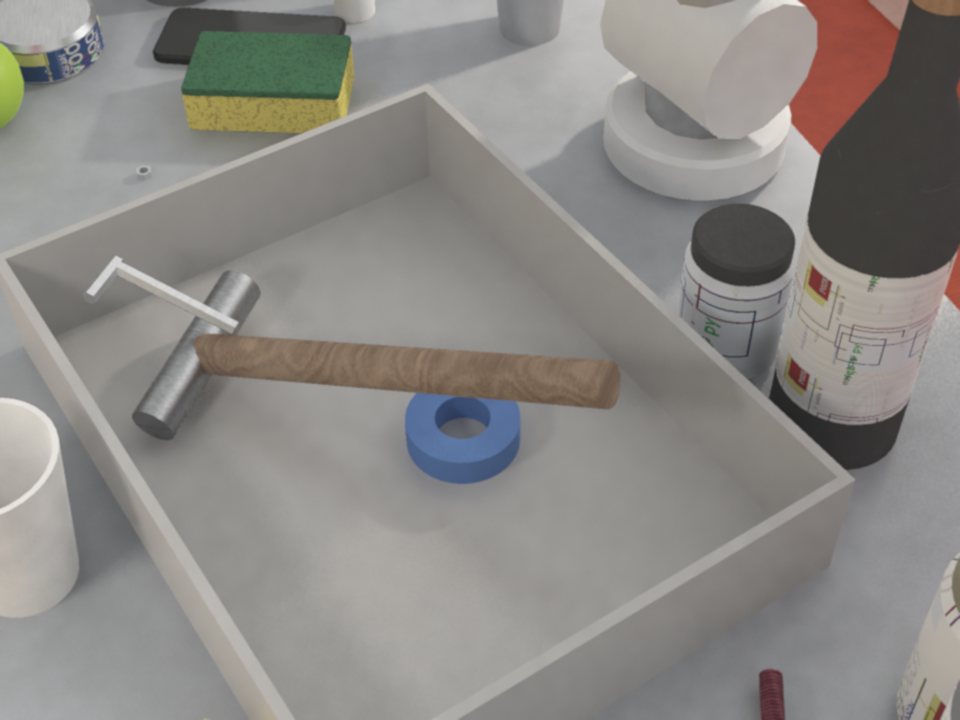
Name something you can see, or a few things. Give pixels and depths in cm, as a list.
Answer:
- sponge (267,81): 98.7 cm
- jar (739,283): 77.4 cm

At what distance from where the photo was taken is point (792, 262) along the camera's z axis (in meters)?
0.796

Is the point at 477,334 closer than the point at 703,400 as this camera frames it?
No

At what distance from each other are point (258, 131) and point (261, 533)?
0.359m

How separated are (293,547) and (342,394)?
0.112m

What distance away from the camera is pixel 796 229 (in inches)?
36.59

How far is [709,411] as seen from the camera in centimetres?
77.3

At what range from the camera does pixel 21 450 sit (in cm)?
72.1

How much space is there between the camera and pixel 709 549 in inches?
29.54

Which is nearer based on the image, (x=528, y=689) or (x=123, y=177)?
(x=528, y=689)

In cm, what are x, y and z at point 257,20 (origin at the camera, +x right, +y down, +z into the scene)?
(-17.4, -26.6, 109.1)

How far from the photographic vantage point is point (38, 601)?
0.723 metres

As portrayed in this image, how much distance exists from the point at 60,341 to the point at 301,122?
24.6cm

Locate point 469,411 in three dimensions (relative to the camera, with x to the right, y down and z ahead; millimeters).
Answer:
(-6, 30, 811)

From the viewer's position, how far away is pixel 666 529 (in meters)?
0.760

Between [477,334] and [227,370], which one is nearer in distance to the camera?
[227,370]

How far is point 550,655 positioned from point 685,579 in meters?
0.076

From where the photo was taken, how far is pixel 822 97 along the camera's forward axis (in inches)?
100.67
